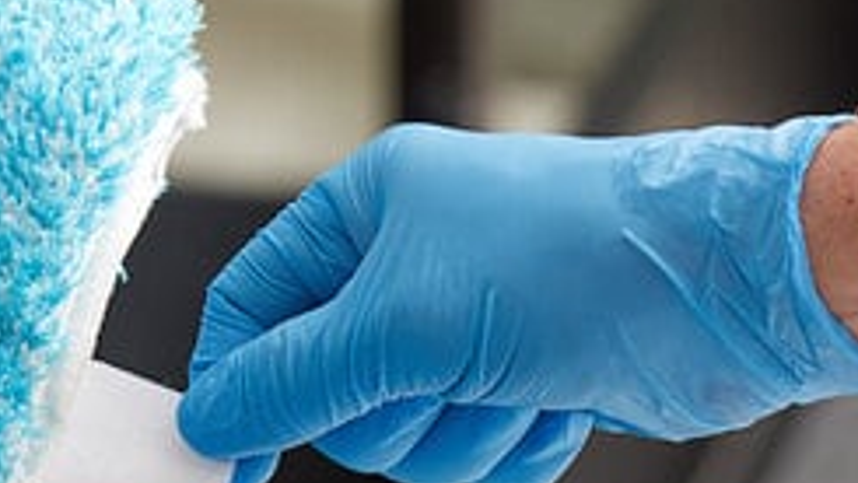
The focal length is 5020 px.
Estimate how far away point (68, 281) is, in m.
0.945
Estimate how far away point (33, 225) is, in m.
0.939
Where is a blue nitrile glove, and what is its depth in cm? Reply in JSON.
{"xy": [523, 306], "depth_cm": 101.2}
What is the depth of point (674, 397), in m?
1.041
